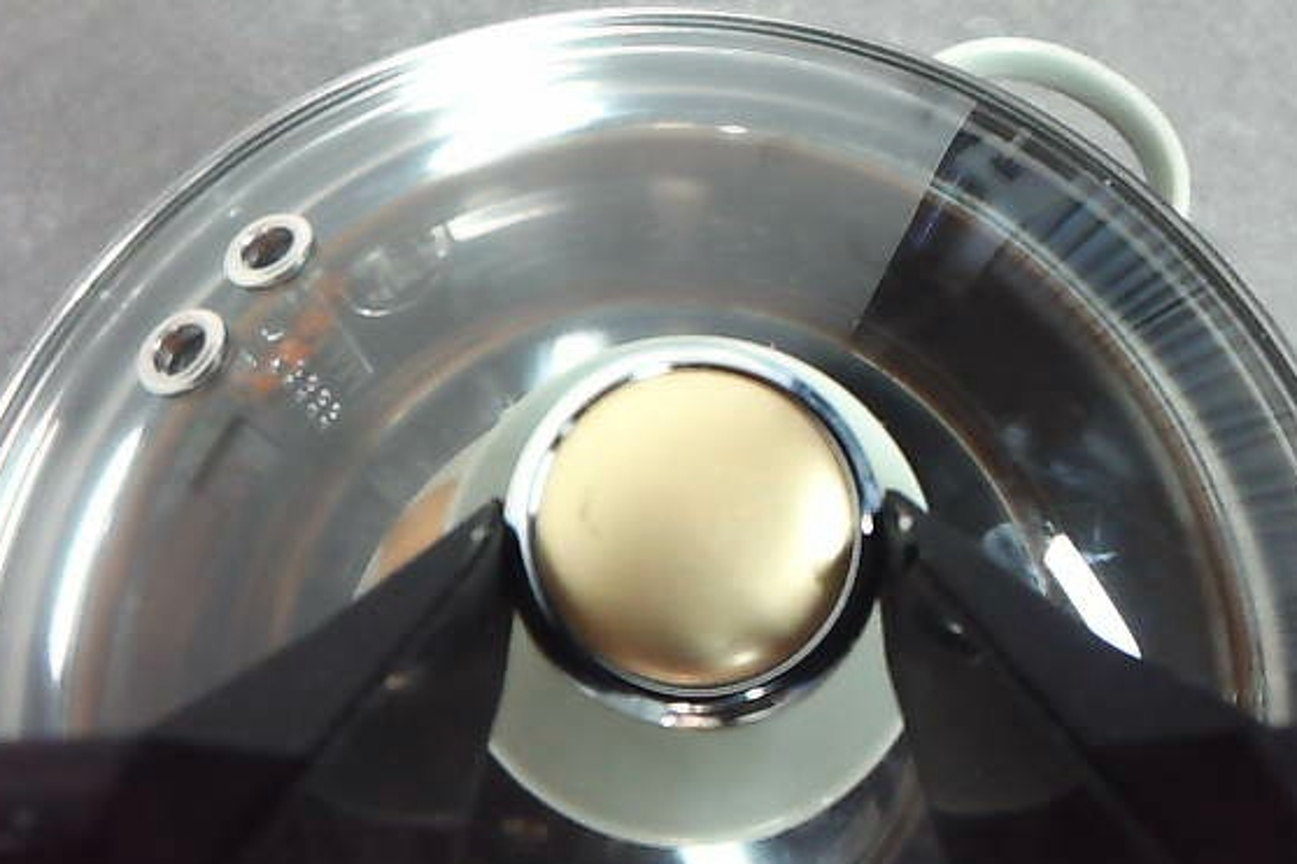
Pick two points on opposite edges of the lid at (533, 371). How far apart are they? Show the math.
True size: about 23.6 cm
Opposite edges: (15, 378), (1291, 362)
Apparent size = sqrt((1291 - 15)^2 + (378 - 362)^2) = 1276 px
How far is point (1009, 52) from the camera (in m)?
0.254
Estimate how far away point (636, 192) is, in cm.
23.2
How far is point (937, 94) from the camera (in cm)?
22.7
